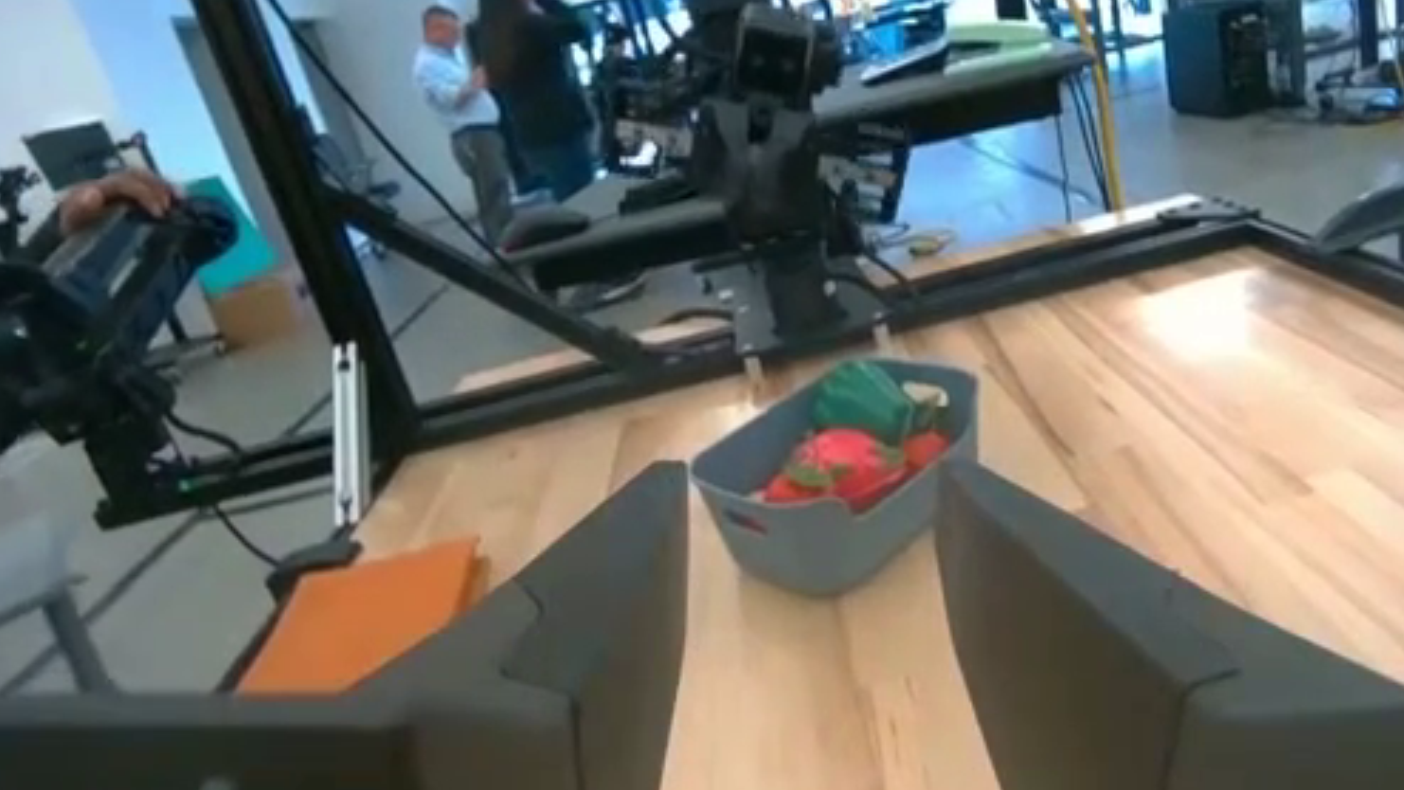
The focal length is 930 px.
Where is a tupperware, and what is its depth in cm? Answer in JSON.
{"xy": [837, 507], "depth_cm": 43.0}
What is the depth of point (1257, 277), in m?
0.679
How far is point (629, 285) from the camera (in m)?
1.170
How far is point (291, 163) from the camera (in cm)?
71.2
